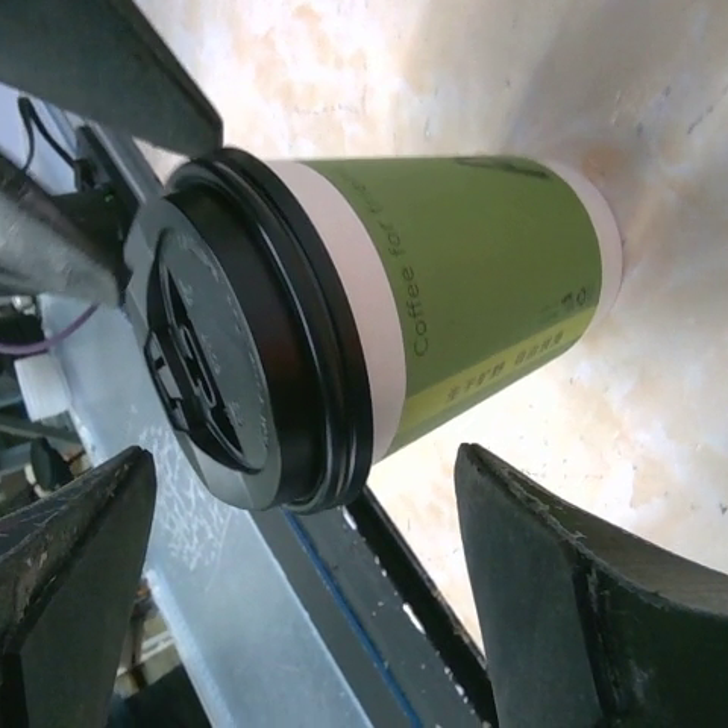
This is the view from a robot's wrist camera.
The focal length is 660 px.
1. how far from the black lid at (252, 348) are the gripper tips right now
The black lid at (252, 348) is 1.4 in away.
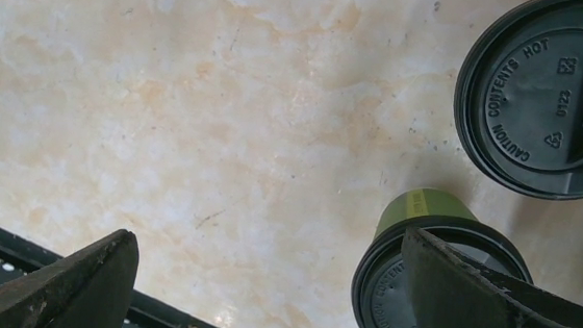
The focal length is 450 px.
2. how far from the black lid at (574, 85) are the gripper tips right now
The black lid at (574, 85) is 5.6 in away.
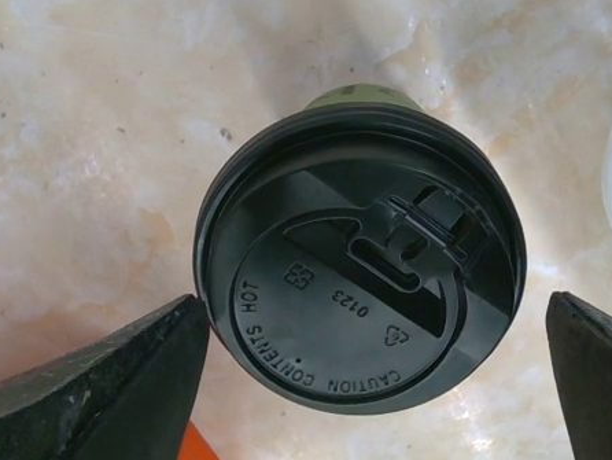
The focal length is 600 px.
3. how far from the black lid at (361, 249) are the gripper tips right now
The black lid at (361, 249) is 0.8 in away.
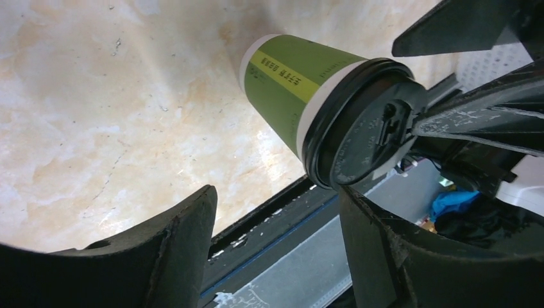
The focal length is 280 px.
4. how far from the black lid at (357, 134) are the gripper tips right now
The black lid at (357, 134) is 2.0 in away.
